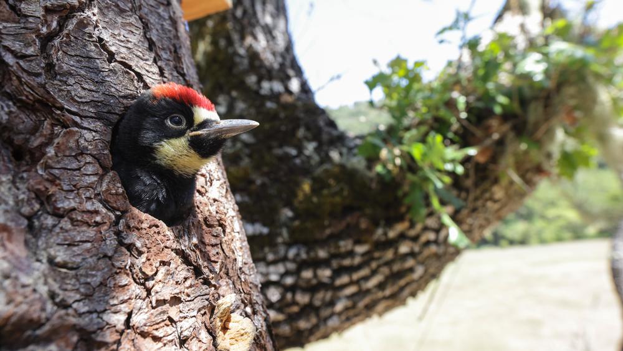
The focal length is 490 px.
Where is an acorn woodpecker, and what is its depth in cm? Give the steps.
Location: (168, 148)
Opposite edges: (139, 209), (194, 90)
Span in the image = sqrt((194 - 139)^2 + (209 - 90)^2) = 131 px
True span ≈ 5.6 cm
Distance from the camera = focal length * true span / span in the image = 490 * 5.6 / 131 = 20.9 cm
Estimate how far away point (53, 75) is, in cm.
17.8
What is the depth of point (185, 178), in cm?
21.8
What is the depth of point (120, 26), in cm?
20.4
